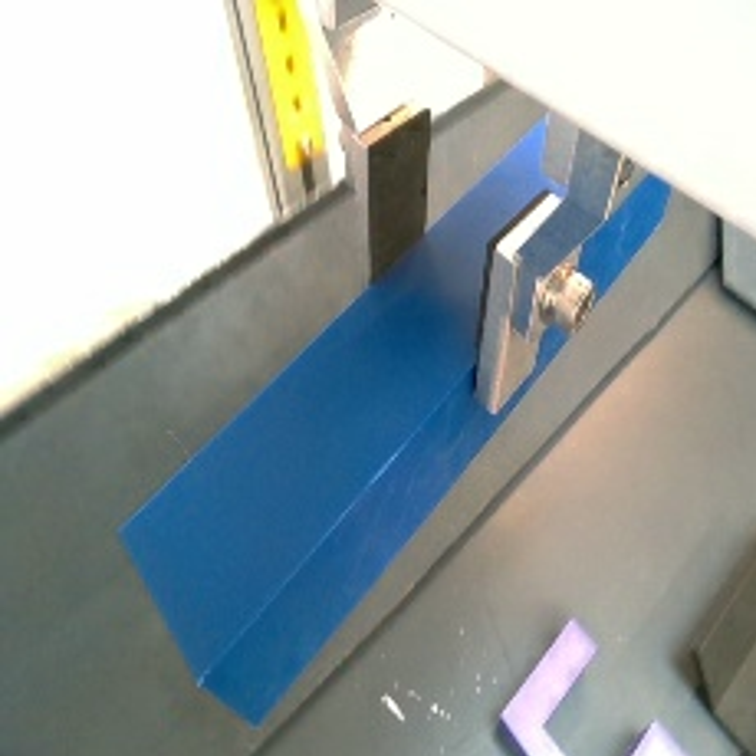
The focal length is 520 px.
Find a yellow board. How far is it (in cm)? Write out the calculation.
Position in the image: (284, 41)
Endpoints: (272, 86), (314, 78)
Size in pixels = √((314 - 272)² + (86 - 78)²) = 43 px
Physical size ≈ 2.9 cm
Distance = focal length × physical size / size in pixels = 520 × 2.9 / 43 = 35.1 cm
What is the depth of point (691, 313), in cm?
48.6
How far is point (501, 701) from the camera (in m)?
0.34
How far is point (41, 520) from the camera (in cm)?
27.0
